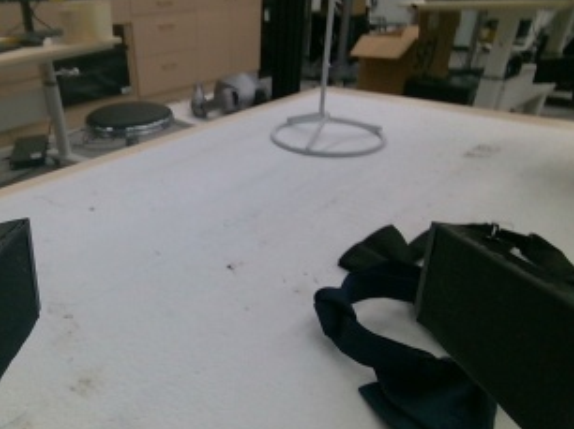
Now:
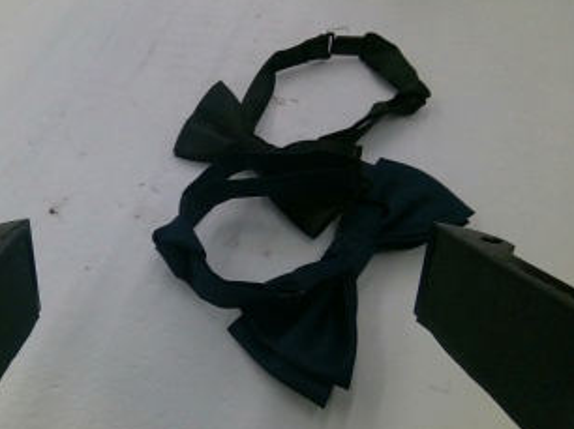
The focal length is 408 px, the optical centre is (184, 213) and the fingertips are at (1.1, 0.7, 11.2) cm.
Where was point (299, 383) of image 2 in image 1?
out of view
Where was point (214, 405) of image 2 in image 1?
out of view
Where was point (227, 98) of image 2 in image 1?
[396, 237]
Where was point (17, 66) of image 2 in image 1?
[228, 182]
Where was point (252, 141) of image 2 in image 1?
[412, 266]
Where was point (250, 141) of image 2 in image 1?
[410, 266]
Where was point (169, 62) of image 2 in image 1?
[347, 211]
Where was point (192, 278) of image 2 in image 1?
[339, 334]
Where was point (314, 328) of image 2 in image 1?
[453, 406]
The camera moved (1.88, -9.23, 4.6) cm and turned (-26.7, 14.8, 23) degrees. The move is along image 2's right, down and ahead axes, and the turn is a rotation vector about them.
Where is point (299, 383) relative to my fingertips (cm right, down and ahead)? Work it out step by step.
Same point in image 1: out of view, so can't triangulate
Depth ≈ 15.5 cm
Right of the camera = (x − centre x) × depth / focal length = (299 − 184) × 15.5 / 408 = 4.4 cm
Down from the camera = (y − centre y) × depth / focal length = (383 − 213) × 15.5 / 408 = 6.5 cm
From the fingertips = (right, down, depth) − fingertips = (4.4, 6.5, 15.5) − (1.1, 0.7, 11.2) = (3.3, 5.8, 4.3) cm
Between the fingers? no
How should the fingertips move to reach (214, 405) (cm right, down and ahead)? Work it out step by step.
Same point in image 1: out of view, so can't triangulate
Depth ≈ 16.5 cm
Right of the camera = (x − centre x) × depth / focal length = (214 − 184) × 16.5 / 408 = 1.2 cm
Down from the camera = (y − centre y) × depth / focal length = (405 − 213) × 16.5 / 408 = 7.8 cm
From the fingertips = (right, down, depth) − fingertips = (1.2, 7.8, 16.5) − (1.1, 0.7, 11.2) = (0.1, 7.1, 5.3) cm
Between the fingers? no
